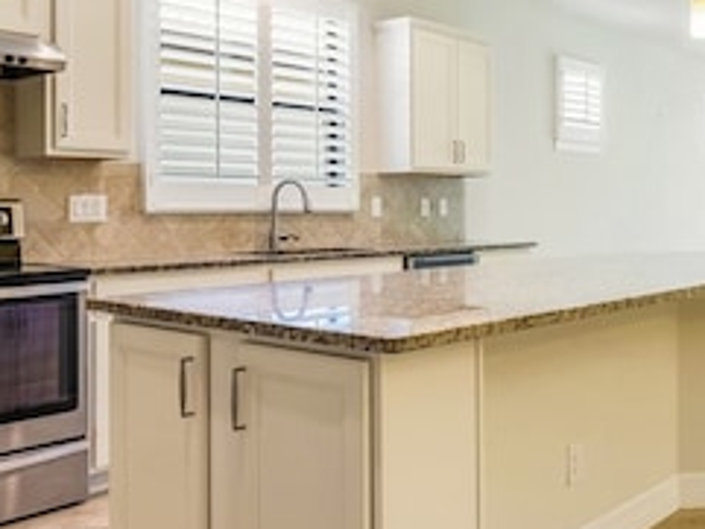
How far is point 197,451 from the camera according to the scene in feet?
7.09

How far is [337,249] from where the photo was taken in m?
4.97

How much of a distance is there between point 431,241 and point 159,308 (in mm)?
3655

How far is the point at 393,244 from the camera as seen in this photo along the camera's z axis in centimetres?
546

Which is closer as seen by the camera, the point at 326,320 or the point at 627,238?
the point at 326,320

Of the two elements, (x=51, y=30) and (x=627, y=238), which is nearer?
(x=51, y=30)

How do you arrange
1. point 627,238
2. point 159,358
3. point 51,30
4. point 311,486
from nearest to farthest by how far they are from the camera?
point 311,486 → point 159,358 → point 51,30 → point 627,238

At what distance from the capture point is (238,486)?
207 centimetres

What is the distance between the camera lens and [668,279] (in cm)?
254

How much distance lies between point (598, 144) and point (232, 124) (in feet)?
11.8

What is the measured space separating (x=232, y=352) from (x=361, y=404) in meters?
0.41

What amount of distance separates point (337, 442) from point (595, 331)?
1.23 metres

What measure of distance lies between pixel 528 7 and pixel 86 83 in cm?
359

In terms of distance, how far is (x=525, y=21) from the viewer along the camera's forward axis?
251 inches

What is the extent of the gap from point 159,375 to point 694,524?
193 centimetres

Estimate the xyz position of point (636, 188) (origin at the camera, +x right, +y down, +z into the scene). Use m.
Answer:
(2.54, -0.68, 7.58)

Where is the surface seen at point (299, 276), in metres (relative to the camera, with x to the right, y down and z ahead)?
(-0.21, 0.04, 4.30)

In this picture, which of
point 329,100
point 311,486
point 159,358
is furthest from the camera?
point 329,100

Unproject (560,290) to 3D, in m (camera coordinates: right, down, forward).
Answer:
(0.56, 0.07, 2.31)

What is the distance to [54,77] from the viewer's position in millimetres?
3831

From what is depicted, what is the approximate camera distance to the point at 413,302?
2.19 metres

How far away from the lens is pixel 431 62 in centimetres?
525
